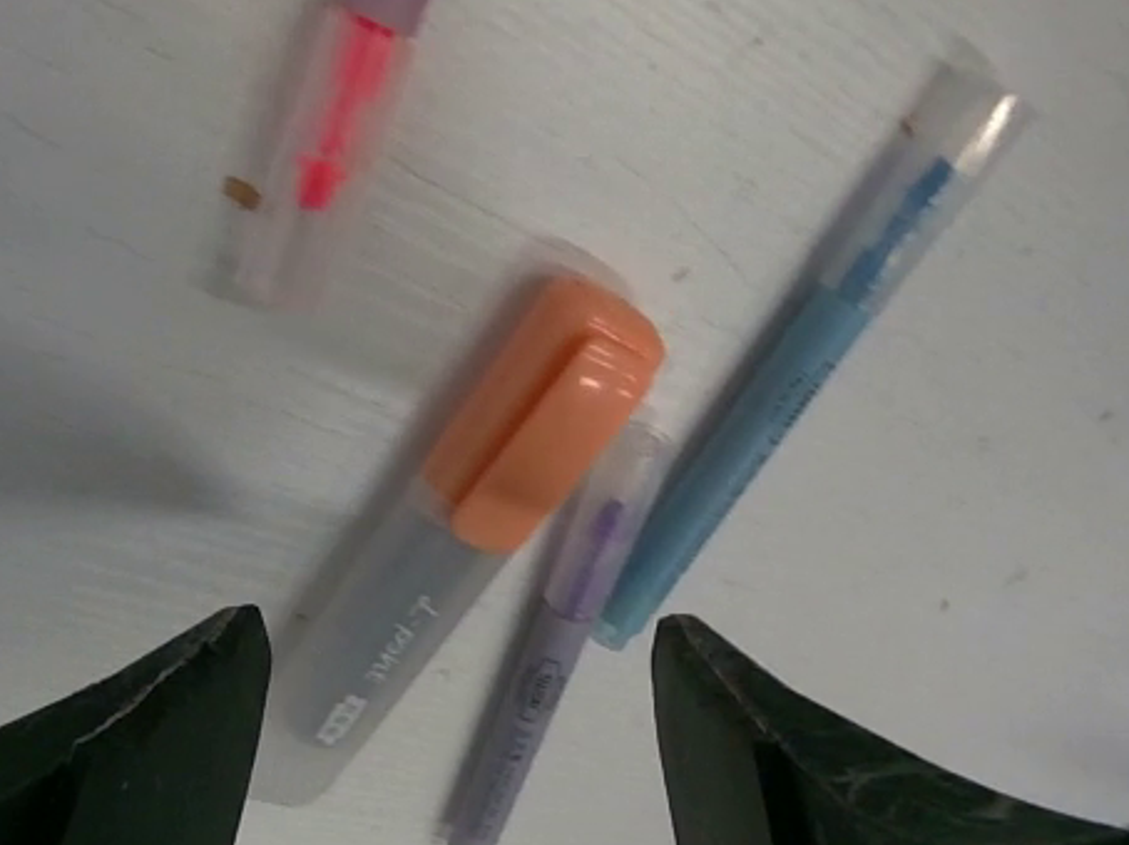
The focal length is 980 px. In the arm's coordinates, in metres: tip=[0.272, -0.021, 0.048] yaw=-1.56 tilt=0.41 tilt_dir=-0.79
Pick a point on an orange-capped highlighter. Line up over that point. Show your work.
Orange-capped highlighter: pixel (461, 528)
Where the gripper would land: (420, 549)
Error right in the image ~ 0.006 m
Error up in the image ~ 0.005 m
Image right, in the arm's axes = (cos(yaw), sin(yaw)) = (cos(-1.56), sin(-1.56)) = (0.011, -1.000)
Image up, in the arm's axes = (-sin(yaw), cos(yaw)) = (1.000, 0.011)
Move = error right * image right + error up * image up = 0.006 * (0.011, -1.000) + 0.005 * (1.000, 0.011) = (0.005, -0.006) m
Goal = tip + move = (0.272, -0.021) + (0.005, -0.006) = (0.277, -0.027) m
Distance to move = sqrt(0.005**2 + (-0.006)**2) = 0.008 m
Lined up to begin with (within 0.02 m)? 0.008 < 0.02, so yes
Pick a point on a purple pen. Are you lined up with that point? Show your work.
Purple pen: pixel (548, 664)
Where the gripper would land: (420, 549)
Error right in the image ~ 0.026 m
Error up in the image ~ -0.037 m
Image right, in the arm's axes = (cos(yaw), sin(yaw)) = (cos(-1.56), sin(-1.56)) = (0.011, -1.000)
Image up, in the arm's axes = (-sin(yaw), cos(yaw)) = (1.000, 0.011)
Move = error right * image right + error up * image up = 0.026 * (0.011, -1.000) + (-0.037) * (1.000, 0.011) = (-0.037, -0.026) m
Goal = tip + move = (0.272, -0.021) + (-0.037, -0.026) = (0.235, -0.047) m
Distance to move = sqrt((-0.037)**2 + (-0.026)**2) = 0.045 m
Lined up (within 0.02 m)? 0.045 >= 0.02, so no
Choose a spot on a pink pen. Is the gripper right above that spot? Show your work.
Pink pen: pixel (336, 118)
Where the gripper would land: (420, 549)
Error right in the image ~ -0.008 m
Error up in the image ~ 0.070 m
Image right, in the arm's axes = (cos(yaw), sin(yaw)) = (cos(-1.56), sin(-1.56)) = (0.011, -1.000)
Image up, in the arm's axes = (-sin(yaw), cos(yaw)) = (1.000, 0.011)
Move = error right * image right + error up * image up = -0.008 * (0.011, -1.000) + 0.070 * (1.000, 0.011) = (0.070, 0.009) m
Goal = tip + move = (0.272, -0.021) + (0.070, 0.009) = (0.342, -0.012) m
Distance to move = sqrt(0.070**2 + 0.009**2) = 0.071 m
Lined up (within 0.02 m)? 0.071 >= 0.02, so no
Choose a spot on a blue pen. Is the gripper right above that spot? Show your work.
Blue pen: pixel (809, 354)
Where the gripper would land: (420, 549)
Error right in the image ~ 0.069 m
Error up in the image ~ 0.027 m
Image right, in the arm's axes = (cos(yaw), sin(yaw)) = (cos(-1.56), sin(-1.56)) = (0.011, -1.000)
Image up, in the arm's axes = (-sin(yaw), cos(yaw)) = (1.000, 0.011)
Move = error right * image right + error up * image up = 0.069 * (0.011, -1.000) + 0.027 * (1.000, 0.011) = (0.028, -0.069) m
Goal = tip + move = (0.272, -0.021) + (0.028, -0.069) = (0.300, -0.090) m
Distance to move = sqrt(0.028**2 + (-0.069)**2) = 0.074 m
Lined up (within 0.02 m)? 0.074 >= 0.02, so no
